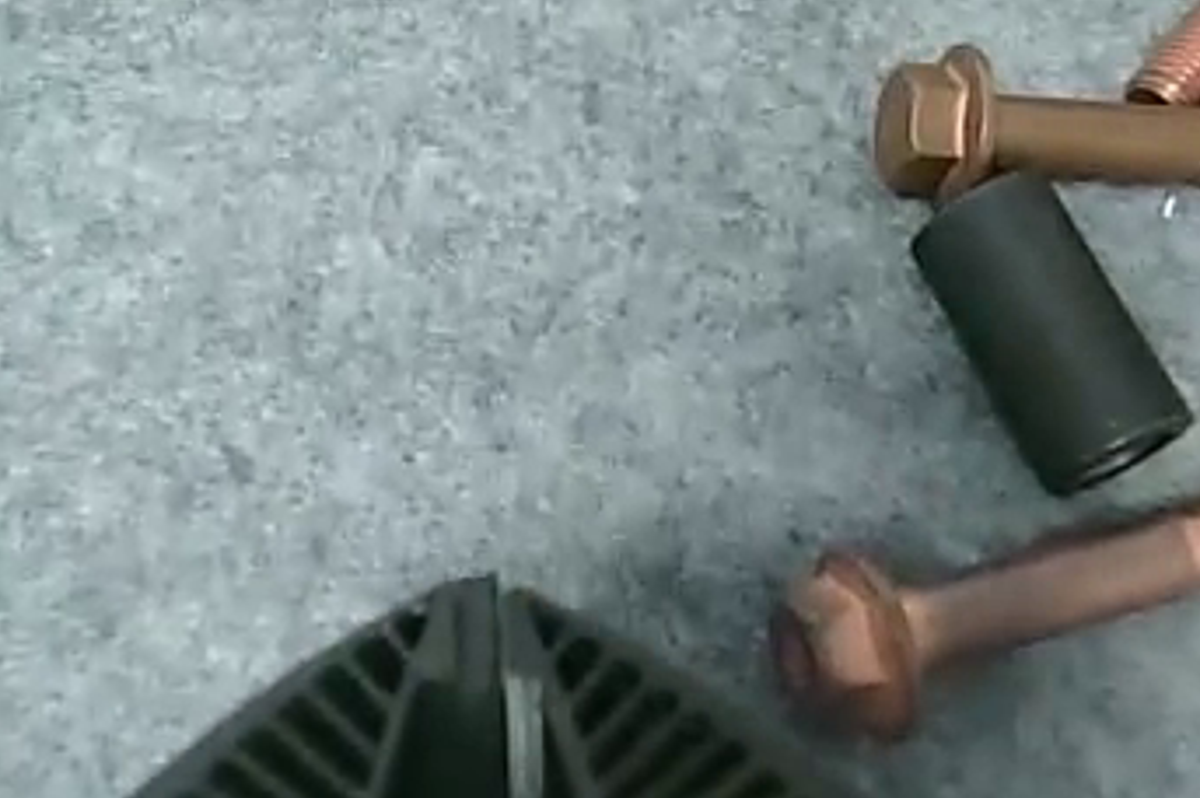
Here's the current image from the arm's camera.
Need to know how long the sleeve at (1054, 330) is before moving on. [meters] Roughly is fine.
That's around 0.03 m.
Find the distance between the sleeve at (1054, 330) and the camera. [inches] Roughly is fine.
The camera is 7 in from the sleeve at (1054, 330).
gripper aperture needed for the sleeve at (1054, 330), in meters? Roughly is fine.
My estimate is 0.02 m.
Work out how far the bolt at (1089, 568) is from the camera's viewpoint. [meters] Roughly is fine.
About 0.17 m.
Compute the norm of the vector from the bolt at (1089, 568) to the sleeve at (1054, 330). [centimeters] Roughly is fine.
~3 cm
